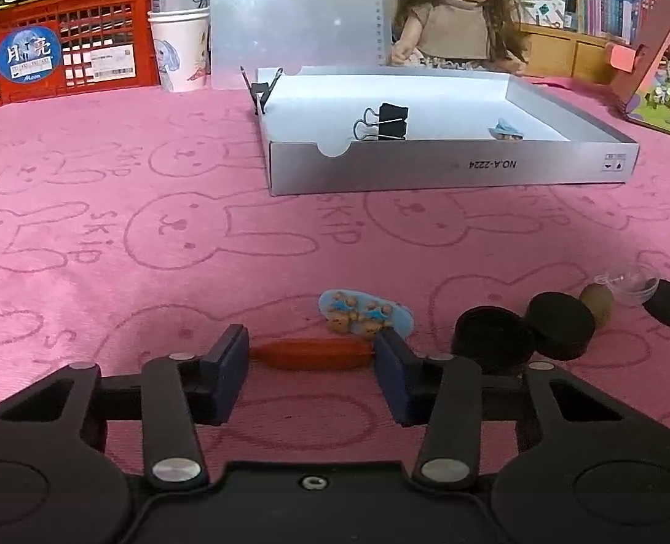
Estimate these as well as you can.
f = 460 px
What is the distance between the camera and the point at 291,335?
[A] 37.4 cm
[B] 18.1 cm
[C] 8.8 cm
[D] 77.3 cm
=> [B] 18.1 cm
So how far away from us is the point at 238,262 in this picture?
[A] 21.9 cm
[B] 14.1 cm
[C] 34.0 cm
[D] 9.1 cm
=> [A] 21.9 cm
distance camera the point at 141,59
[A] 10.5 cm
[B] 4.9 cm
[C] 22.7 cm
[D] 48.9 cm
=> [D] 48.9 cm
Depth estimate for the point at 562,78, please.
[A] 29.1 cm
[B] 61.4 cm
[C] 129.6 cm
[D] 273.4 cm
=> [B] 61.4 cm
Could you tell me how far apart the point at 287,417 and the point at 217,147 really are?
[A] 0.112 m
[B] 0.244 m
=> [B] 0.244 m
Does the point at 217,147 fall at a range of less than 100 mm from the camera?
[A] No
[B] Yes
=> [A] No
